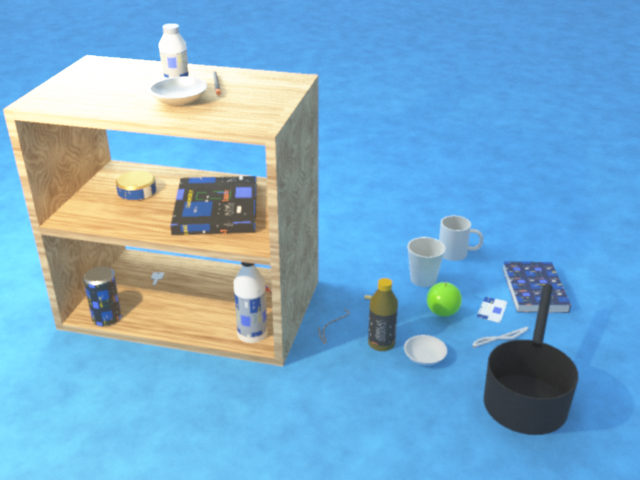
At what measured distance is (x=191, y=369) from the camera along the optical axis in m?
1.568

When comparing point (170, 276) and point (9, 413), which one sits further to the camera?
point (170, 276)

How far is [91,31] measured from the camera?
358.9 cm

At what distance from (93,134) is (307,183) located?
1.691 feet

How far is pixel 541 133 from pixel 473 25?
50.70 inches

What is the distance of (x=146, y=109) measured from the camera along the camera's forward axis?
1.400 m

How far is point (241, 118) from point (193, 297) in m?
0.549

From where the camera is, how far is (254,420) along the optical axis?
56.91 inches

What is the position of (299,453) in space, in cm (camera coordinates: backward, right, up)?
(-137.6, -3.8, -39.4)

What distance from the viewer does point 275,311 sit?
4.923 feet

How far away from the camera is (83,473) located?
1.337m

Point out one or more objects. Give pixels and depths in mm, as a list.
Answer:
- bottle (383, 317): 1567 mm
- book (530, 285): 1784 mm

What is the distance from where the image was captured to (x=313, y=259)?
1.746 metres

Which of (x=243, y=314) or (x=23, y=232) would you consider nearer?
(x=243, y=314)

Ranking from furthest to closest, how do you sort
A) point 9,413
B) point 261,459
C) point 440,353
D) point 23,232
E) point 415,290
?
point 23,232
point 415,290
point 440,353
point 9,413
point 261,459

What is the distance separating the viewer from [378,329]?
1587 millimetres

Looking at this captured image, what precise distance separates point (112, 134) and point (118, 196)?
1012 mm

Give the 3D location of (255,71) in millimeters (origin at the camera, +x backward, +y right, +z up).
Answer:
(-1576, -136, 356)
